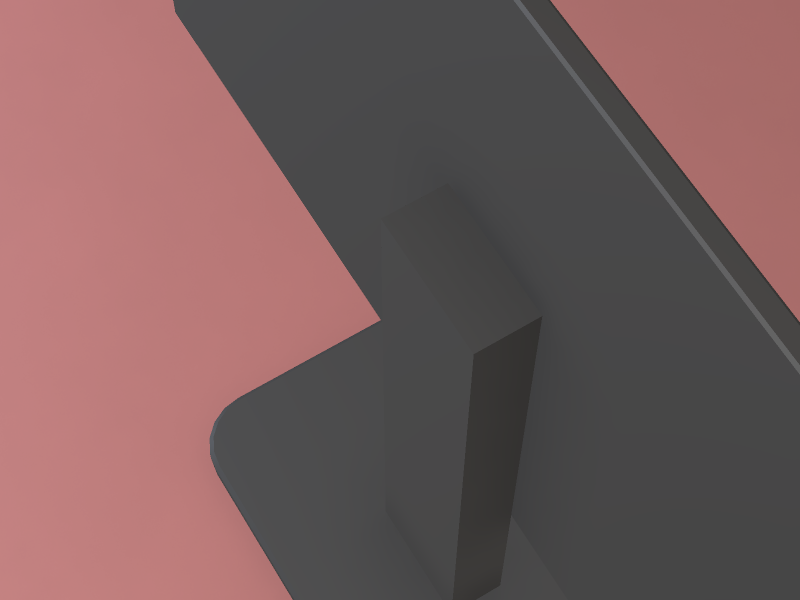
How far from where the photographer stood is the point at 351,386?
0.870 metres

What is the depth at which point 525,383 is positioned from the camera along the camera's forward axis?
0.629 metres

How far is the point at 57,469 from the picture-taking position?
0.863m

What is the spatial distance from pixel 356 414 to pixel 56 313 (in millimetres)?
153

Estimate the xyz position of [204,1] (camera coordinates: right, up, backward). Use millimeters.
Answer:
(-82, 125, -797)

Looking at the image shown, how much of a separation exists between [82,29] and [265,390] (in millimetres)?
228

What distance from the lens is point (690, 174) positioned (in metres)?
0.931

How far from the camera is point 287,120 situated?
768 mm

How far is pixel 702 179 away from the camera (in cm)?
93.0

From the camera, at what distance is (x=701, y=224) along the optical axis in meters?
0.455

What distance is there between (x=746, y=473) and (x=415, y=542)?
0.333 m

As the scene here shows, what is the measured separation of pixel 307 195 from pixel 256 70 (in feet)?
0.196

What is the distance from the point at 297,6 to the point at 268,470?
0.256 metres

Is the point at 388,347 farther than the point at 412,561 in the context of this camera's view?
No

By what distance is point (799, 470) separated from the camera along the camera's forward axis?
0.467m

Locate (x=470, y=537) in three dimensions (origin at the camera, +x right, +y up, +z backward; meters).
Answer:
(0.027, -0.093, -0.742)

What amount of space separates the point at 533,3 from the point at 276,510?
408mm

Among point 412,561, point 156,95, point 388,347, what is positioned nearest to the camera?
point 388,347

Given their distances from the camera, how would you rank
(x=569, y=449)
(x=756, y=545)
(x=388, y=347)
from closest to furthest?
(x=756, y=545)
(x=569, y=449)
(x=388, y=347)

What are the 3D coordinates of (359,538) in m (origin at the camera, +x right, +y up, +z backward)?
(-0.018, -0.105, -0.838)

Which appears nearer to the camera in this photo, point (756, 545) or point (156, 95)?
point (756, 545)

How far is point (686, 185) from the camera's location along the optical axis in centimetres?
45.9
